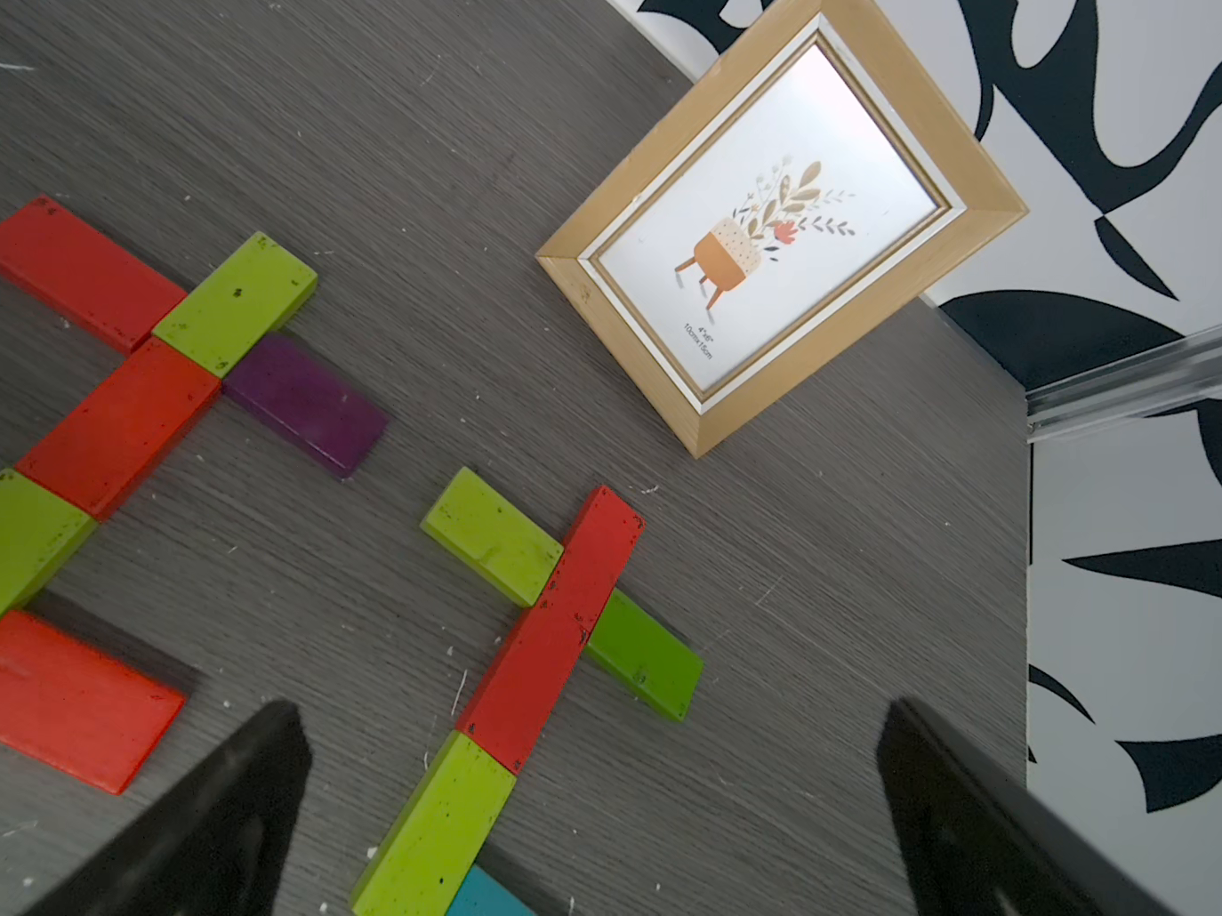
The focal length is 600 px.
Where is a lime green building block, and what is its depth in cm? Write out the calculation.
Location: (407, 884)
Endpoints: (397, 817), (472, 864)
Size in the image = √((472 - 397)² + (864 - 817)²) = 89 px
Actual size ≈ 3.2 cm
Depth = focal length · actual size / size in the image = 600 · 3.2 / 89 = 21.6 cm
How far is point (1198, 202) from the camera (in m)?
0.433
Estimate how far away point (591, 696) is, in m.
0.277
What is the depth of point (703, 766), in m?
0.291
